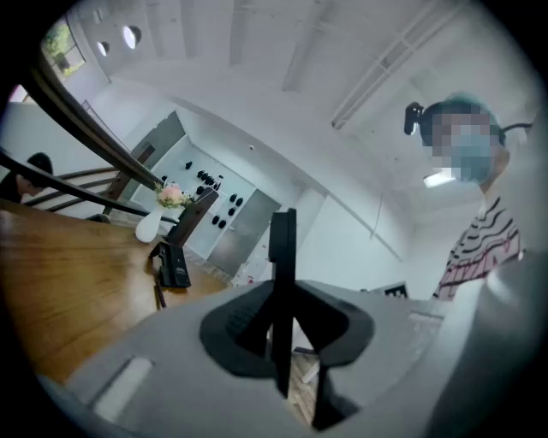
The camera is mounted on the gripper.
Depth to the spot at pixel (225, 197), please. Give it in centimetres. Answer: 340.2cm
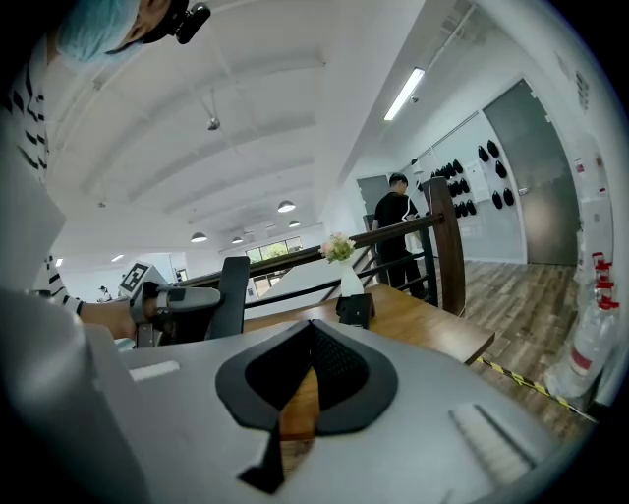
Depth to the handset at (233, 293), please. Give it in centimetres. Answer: 20.5cm
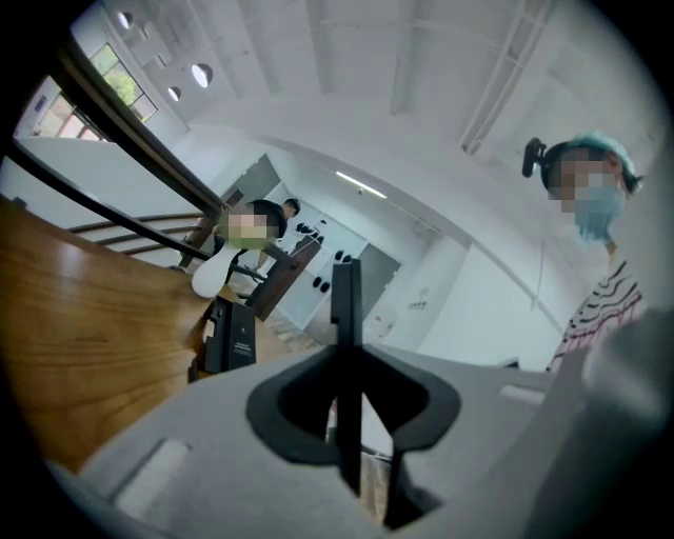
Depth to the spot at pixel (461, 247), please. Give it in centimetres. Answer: 157.0cm
